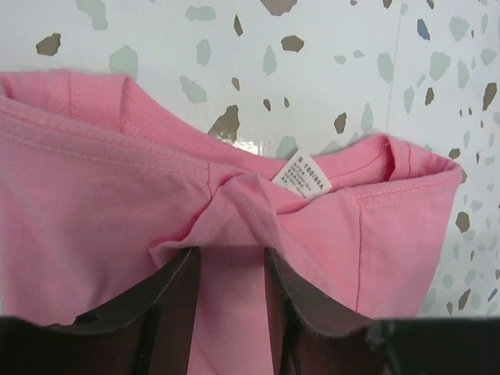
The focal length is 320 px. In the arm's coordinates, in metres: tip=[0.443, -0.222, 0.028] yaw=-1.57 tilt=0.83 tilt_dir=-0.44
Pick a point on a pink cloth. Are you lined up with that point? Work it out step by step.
Pink cloth: pixel (108, 185)
Spot straight below the gripper: (229, 252)
Gap right in the picture ~ -0.050 m
Gap up in the picture ~ 0.033 m
Picture right, in the arm's axes = (cos(yaw), sin(yaw)) = (cos(-1.57), sin(-1.57)) = (0.001, -1.000)
Picture up, in the arm's axes = (-sin(yaw), cos(yaw)) = (1.000, 0.001)
Move = gap right * picture right + gap up * picture up = -0.050 * (0.001, -1.000) + 0.033 * (1.000, 0.001) = (0.033, 0.050) m
Goal = tip + move = (0.443, -0.222) + (0.033, 0.050) = (0.476, -0.172) m
Length of the move = sqrt(0.033**2 + 0.050**2) = 0.060 m
Lined up (within 0.02 m)? 0.060 >= 0.02, so no
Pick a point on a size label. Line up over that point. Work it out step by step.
Size label: pixel (301, 176)
Spot straight below the gripper: (229, 252)
Gap right in the picture ~ 0.045 m
Gap up in the picture ~ 0.035 m
Picture right, in the arm's axes = (cos(yaw), sin(yaw)) = (cos(-1.57), sin(-1.57)) = (0.001, -1.000)
Picture up, in the arm's axes = (-sin(yaw), cos(yaw)) = (1.000, 0.001)
Move = gap right * picture right + gap up * picture up = 0.045 * (0.001, -1.000) + 0.035 * (1.000, 0.001) = (0.035, -0.045) m
Goal = tip + move = (0.443, -0.222) + (0.035, -0.045) = (0.478, -0.267) m
Length of the move = sqrt(0.035**2 + (-0.045)**2) = 0.057 m
Lined up to begin with (within 0.02 m)? 0.057 >= 0.02, so no
